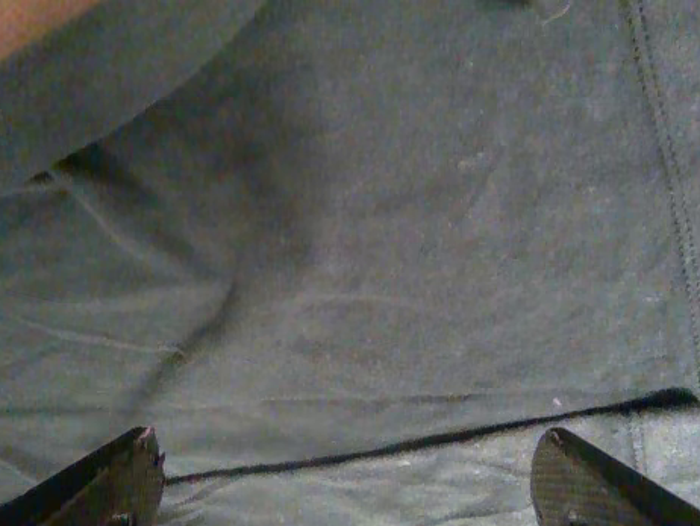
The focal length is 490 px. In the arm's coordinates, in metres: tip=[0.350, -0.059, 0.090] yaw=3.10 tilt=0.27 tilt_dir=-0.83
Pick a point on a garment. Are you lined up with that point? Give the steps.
Garment: at (397, 249)
Going straight down, the gripper lands at: (398, 301)
Error right in the image ≈ -0.001 m
Error up in the image ≈ 0.021 m
Image right, in the arm's axes = (cos(yaw), sin(yaw)) = (cos(3.10), sin(3.10)) = (-0.999, 0.042)
Image up, in the arm's axes = (-sin(yaw), cos(yaw)) = (-0.042, -0.999)
Move = error right * image right + error up * image up = -0.001 * (-0.999, 0.042) + 0.021 * (-0.042, -0.999) = (0.000, -0.021) m
Goal = tip + move = (0.350, -0.059) + (0.000, -0.021) = (0.350, -0.080) m
Length of the move = sqrt(0.000^2 + (-0.021)^2) = 0.021 m
Lined up (within 0.02 m)? 0.021 >= 0.02, so no
